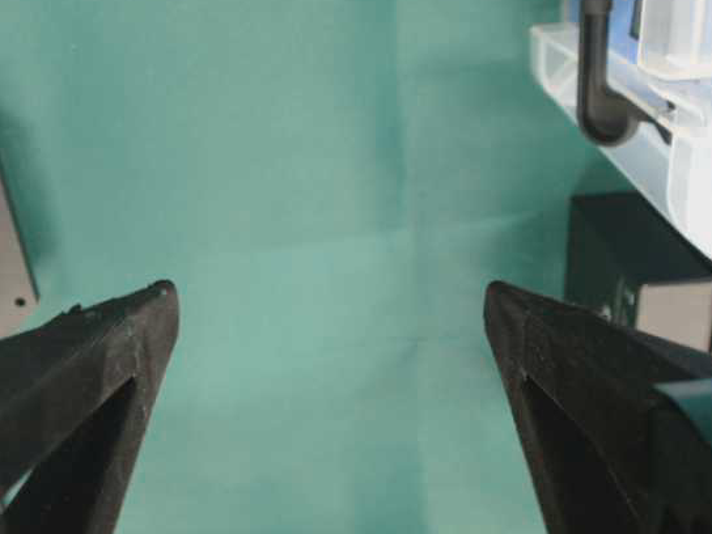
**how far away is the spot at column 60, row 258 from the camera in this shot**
That's 39.1 cm.

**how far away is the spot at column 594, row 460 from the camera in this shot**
That's 13.5 cm.

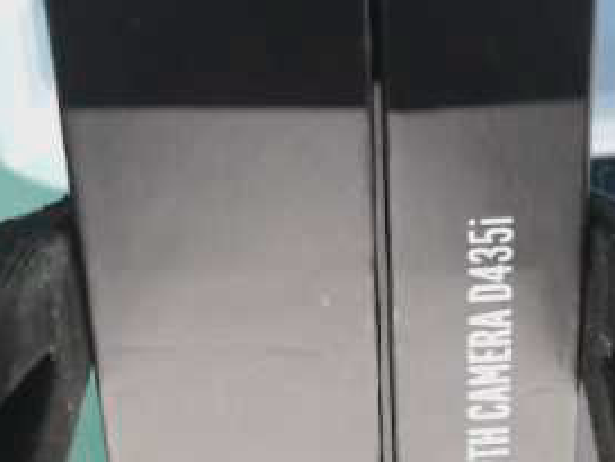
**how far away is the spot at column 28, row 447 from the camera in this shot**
That's 14.2 cm.

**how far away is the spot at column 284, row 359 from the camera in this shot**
That's 15.9 cm.

